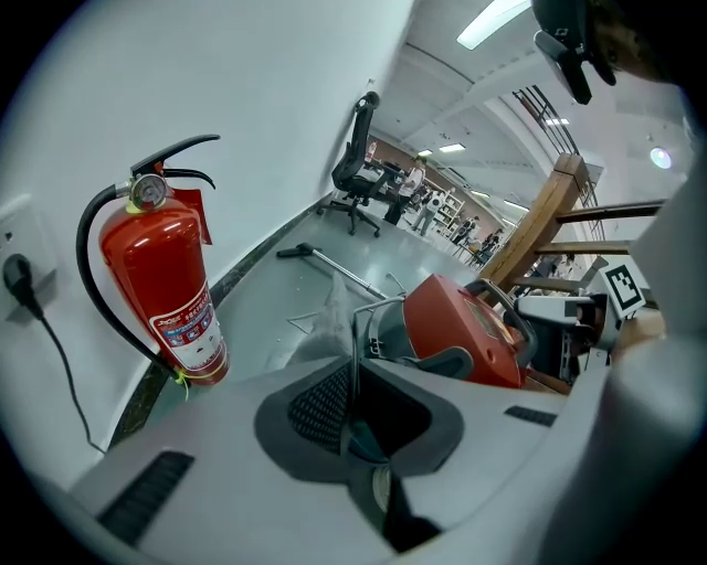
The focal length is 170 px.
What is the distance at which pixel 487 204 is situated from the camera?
4587 mm

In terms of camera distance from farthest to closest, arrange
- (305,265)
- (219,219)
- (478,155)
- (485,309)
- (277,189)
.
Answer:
(478,155), (305,265), (277,189), (219,219), (485,309)

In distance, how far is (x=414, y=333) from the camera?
0.18 metres

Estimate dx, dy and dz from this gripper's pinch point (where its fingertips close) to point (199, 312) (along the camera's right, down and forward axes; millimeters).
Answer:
(-230, -2, 80)

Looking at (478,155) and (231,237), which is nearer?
(231,237)

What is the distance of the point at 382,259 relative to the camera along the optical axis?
4.274 feet

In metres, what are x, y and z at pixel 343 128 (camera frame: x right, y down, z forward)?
(-0.070, -1.204, 1.067)

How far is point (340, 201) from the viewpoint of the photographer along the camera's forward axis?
175.5 centimetres

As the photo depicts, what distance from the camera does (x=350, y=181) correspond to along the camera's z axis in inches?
47.92

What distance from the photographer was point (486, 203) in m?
4.58

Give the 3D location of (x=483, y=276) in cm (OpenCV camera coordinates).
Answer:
(79.8, -1.0, 85.8)

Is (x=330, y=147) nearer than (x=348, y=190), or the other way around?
(x=330, y=147)

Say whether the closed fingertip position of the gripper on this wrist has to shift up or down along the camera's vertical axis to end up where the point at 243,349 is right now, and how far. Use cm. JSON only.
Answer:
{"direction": "down", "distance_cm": 15.3}

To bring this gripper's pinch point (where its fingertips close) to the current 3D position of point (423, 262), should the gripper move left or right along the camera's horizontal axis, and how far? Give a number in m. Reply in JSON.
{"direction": "right", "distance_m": 0.784}

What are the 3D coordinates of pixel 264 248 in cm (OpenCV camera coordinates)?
(-40.1, -13.5, 70.8)

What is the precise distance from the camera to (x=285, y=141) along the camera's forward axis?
1.541 ft

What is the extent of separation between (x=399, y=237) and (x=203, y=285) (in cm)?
211.2

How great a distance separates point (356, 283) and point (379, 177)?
0.91 m

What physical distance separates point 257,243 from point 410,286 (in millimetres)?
992

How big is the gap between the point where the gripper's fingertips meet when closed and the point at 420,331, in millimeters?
96

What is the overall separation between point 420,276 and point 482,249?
4.15 metres

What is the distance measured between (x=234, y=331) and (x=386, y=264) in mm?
1070

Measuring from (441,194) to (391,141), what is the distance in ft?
8.96

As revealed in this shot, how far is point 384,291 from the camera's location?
3.164 feet

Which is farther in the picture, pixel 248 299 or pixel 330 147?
pixel 330 147

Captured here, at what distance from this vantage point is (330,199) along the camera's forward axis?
1913 mm

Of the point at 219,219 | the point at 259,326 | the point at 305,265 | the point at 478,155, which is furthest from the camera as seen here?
the point at 478,155
